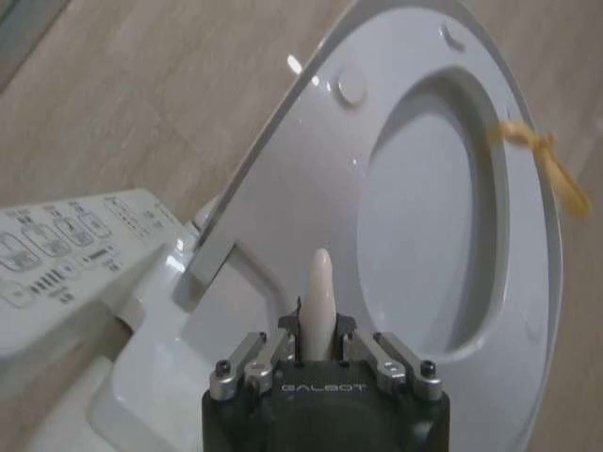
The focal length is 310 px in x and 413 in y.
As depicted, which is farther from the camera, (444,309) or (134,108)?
(134,108)

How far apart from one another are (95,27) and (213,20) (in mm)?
200

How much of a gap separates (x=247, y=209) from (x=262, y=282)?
55 mm

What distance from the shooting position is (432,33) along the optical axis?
399 millimetres

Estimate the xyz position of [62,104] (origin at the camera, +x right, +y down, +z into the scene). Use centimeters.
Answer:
(-40.3, -15.7, 51.0)

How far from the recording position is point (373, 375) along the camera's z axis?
123 mm

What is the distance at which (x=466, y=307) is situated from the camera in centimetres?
38.7

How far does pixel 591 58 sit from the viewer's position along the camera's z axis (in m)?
0.837

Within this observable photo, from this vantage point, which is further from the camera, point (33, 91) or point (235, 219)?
point (33, 91)

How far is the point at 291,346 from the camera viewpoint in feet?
0.511

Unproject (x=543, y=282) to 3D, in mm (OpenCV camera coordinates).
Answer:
(307, 51, 383)

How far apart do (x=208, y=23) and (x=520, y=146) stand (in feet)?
1.823

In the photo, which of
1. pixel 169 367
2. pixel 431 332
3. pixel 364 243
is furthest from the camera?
pixel 431 332

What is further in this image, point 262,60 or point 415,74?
point 262,60

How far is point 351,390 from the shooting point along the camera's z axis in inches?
4.56

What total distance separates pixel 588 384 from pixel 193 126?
2.753ft

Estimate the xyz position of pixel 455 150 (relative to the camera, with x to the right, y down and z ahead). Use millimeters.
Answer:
(225, -87, 444)

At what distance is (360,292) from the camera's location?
0.961 feet

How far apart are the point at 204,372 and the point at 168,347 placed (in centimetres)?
3.8

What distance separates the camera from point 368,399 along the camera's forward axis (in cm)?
11.3

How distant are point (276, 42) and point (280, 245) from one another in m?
0.450

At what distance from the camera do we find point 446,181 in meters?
0.429

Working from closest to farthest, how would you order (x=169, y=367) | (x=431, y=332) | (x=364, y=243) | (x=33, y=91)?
(x=169, y=367) → (x=364, y=243) → (x=431, y=332) → (x=33, y=91)
